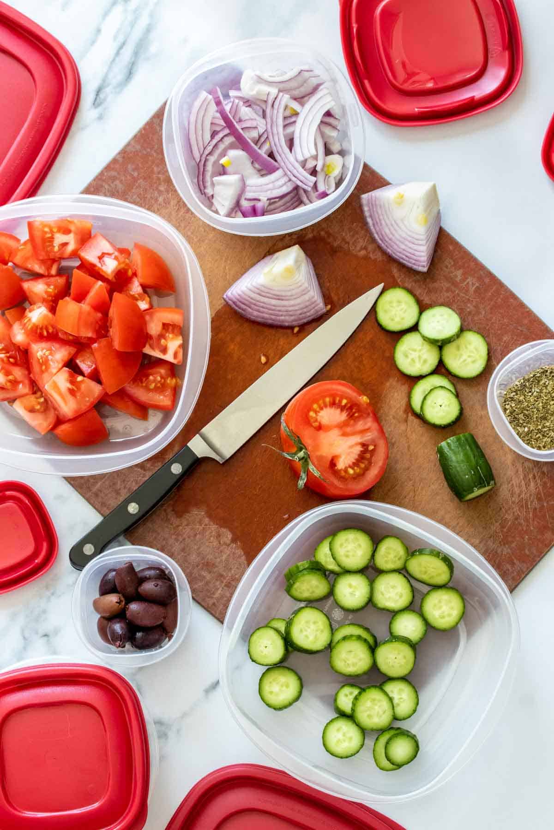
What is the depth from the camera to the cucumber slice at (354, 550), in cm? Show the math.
Edge pixels: (329, 549), (374, 549)
Real span across the line of sight ≈ 2.7 cm
Apparent span = 374 − 329 = 45 px
Focal length ≈ 1290 px
Distance from the camera = focal length × real span / apparent span = 1290 × 2.7 / 45 = 77.4 cm
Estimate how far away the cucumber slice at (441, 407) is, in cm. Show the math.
Edge pixels: (440, 386), (440, 428)
Real span across the line of sight ≈ 2.6 cm
Apparent span = 428 − 386 = 42 px
Distance from the camera = focal length × real span / apparent span = 1290 × 2.6 / 42 = 79.9 cm
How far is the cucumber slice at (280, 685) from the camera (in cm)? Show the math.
Edge pixels: (280, 665), (280, 710)
Real span across the line of sight ≈ 2.8 cm
Apparent span = 710 − 665 = 45 px
Distance from the camera = focal length × real span / apparent span = 1290 × 2.8 / 45 = 80.3 cm
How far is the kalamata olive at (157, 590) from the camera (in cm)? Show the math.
Edge pixels: (138, 592), (175, 592)
Real span across the line of sight ≈ 2.3 cm
Apparent span = 175 − 138 = 37 px
Distance from the camera = focal length × real span / apparent span = 1290 × 2.3 / 37 = 80.2 cm
